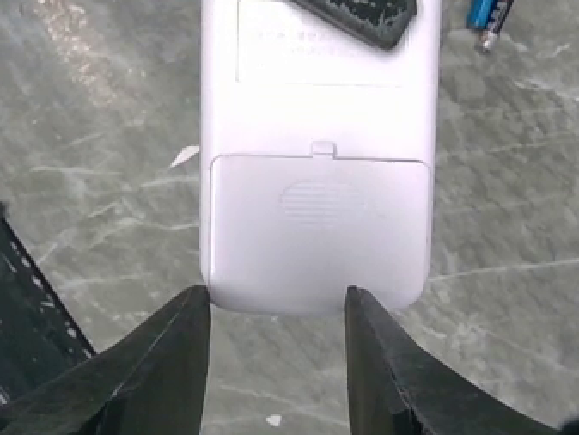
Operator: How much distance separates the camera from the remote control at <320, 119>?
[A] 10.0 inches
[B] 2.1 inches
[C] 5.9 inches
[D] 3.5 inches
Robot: [C] 5.9 inches
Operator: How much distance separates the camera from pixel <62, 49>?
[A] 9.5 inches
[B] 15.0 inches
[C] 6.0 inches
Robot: [B] 15.0 inches
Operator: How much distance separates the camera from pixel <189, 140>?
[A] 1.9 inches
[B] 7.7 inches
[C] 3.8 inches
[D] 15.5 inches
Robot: [D] 15.5 inches
